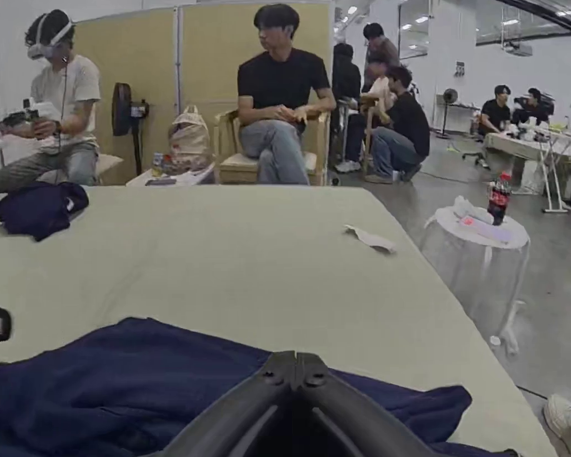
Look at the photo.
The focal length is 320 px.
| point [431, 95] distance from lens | 6.660 m |
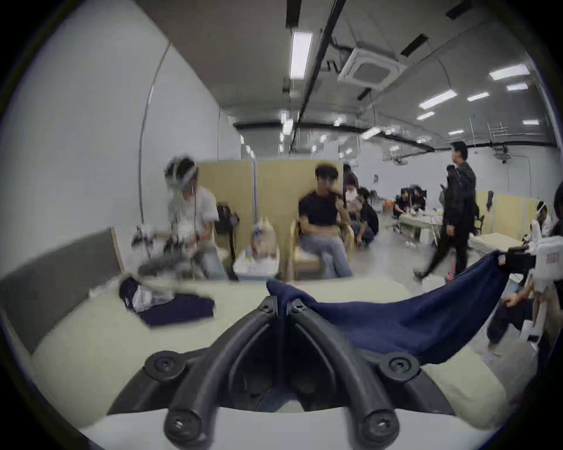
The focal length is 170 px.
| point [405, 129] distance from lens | 6.212 m |
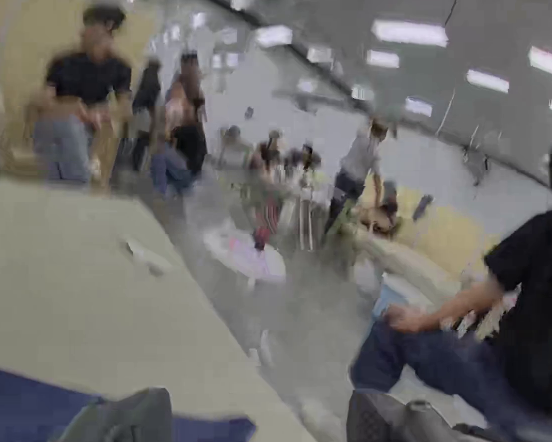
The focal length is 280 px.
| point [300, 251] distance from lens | 3.140 m |
